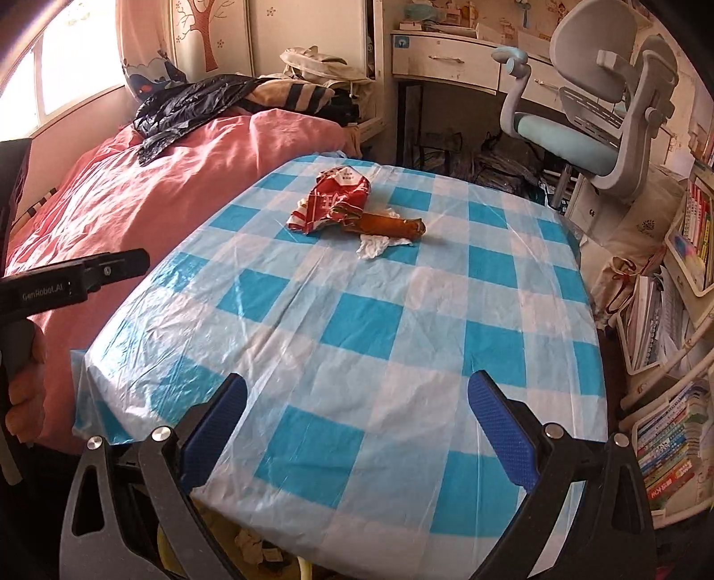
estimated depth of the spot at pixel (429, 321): 8.8 inches
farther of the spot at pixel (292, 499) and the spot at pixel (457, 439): the spot at pixel (457, 439)
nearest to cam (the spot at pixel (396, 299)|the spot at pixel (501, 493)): the spot at pixel (501, 493)
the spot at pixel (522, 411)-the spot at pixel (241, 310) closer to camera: the spot at pixel (522, 411)
